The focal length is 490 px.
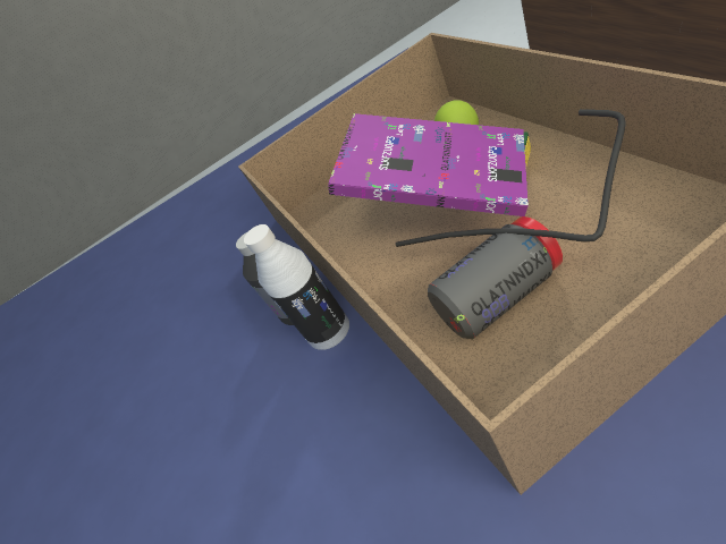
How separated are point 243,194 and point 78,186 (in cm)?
202.4

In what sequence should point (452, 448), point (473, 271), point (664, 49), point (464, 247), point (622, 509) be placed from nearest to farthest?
1. point (622, 509)
2. point (452, 448)
3. point (473, 271)
4. point (464, 247)
5. point (664, 49)

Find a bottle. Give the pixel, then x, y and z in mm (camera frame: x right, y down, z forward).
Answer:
(297, 289), at (-72, 19, 539)

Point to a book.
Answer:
(432, 164)

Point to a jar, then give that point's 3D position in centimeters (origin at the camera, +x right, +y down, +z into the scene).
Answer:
(494, 278), at (13.1, 0.6, 49.1)

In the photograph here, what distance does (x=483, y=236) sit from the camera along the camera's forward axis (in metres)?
0.63

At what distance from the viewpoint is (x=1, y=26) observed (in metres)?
2.11

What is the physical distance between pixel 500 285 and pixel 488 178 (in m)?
0.13

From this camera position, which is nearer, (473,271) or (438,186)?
(473,271)

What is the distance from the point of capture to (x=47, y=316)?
95.9cm

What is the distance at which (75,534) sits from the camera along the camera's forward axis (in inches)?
22.52

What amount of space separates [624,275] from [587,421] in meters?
0.18

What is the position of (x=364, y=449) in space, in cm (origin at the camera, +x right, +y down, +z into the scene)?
(0.2, 18.0, 49.8)

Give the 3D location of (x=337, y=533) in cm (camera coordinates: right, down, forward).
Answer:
(-2.4, 24.1, 45.2)

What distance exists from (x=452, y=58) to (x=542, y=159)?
26.4cm

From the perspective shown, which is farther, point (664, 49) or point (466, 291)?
point (664, 49)

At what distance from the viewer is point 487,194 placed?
0.53 metres

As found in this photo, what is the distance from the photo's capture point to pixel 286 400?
22.86 inches

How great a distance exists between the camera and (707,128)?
1.676 feet

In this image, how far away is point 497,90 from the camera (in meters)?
0.77
